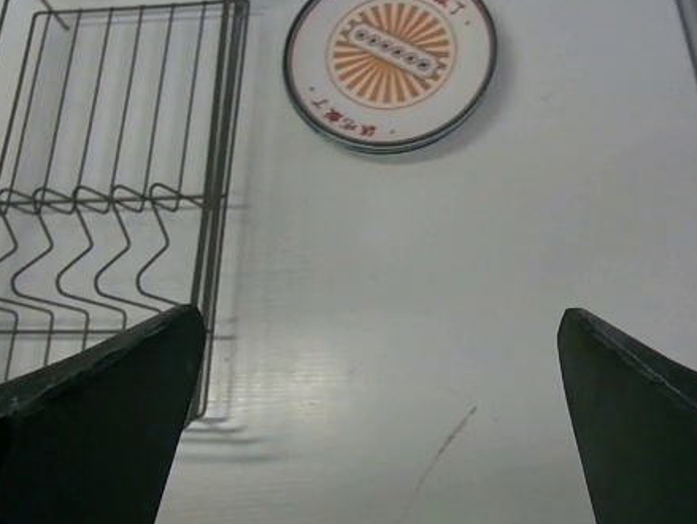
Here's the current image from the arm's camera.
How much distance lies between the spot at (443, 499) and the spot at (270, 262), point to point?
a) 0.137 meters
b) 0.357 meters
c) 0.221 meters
c
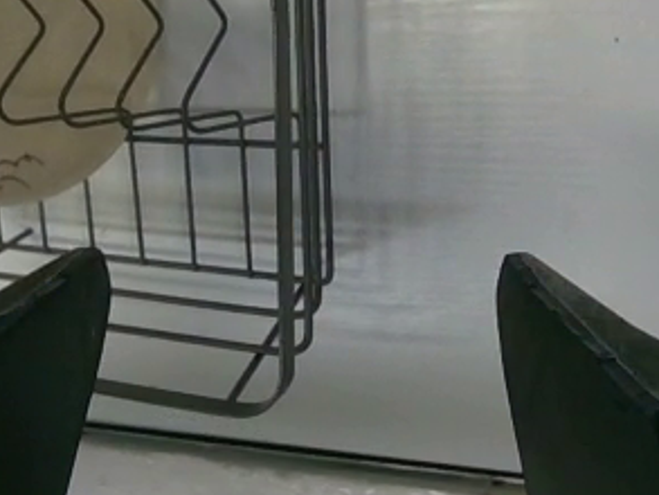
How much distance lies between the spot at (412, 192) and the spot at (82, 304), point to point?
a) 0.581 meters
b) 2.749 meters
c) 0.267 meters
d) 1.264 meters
c
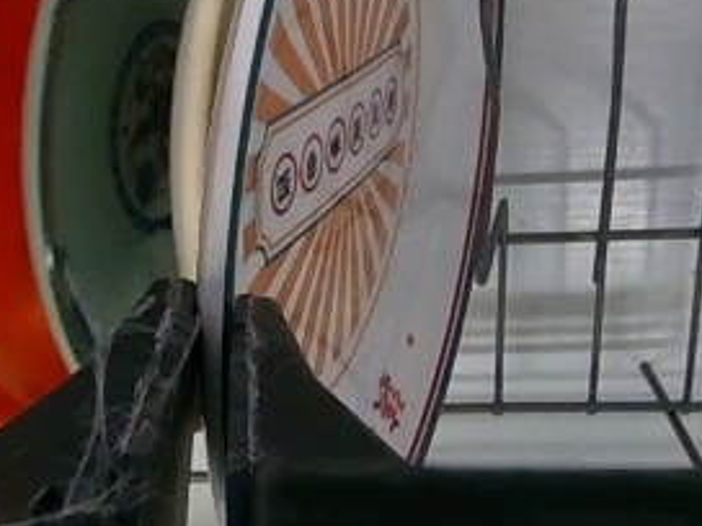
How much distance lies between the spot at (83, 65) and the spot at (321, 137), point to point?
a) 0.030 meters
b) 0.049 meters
b
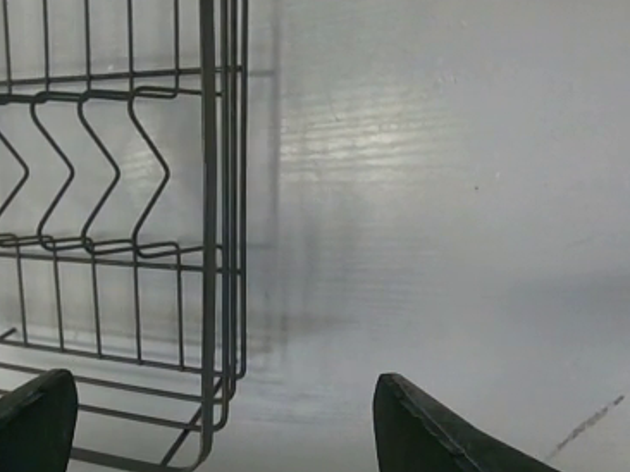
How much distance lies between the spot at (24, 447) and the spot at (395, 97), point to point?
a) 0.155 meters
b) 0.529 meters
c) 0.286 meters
c
